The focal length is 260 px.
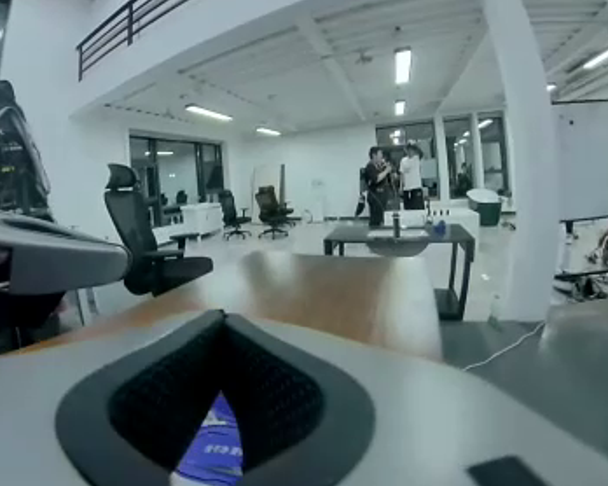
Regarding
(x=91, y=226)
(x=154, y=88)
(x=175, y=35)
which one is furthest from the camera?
(x=91, y=226)

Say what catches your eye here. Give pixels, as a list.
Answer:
- pack (207, 457)

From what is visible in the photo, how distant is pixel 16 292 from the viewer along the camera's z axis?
0.10m

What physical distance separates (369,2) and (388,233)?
6.790 feet

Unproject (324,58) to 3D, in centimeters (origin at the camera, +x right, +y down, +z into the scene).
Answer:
(34.0, -208.8, 264.1)

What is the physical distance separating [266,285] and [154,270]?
3.717 feet

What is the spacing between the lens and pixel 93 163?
3.40 m

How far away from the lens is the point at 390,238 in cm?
185.8

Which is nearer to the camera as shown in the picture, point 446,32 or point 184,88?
point 446,32

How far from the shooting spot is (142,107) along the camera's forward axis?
375.0 centimetres

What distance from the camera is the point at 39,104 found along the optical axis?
2.25 meters

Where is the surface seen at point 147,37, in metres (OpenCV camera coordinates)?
(-1.587, -2.186, 1.926)

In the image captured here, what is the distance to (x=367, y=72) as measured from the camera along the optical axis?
346.2 centimetres

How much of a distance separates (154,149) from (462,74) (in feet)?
19.26

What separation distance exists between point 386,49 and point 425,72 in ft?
3.74

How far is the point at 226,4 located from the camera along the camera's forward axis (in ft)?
5.29

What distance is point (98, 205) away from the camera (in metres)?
3.63

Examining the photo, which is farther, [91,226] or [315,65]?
[91,226]
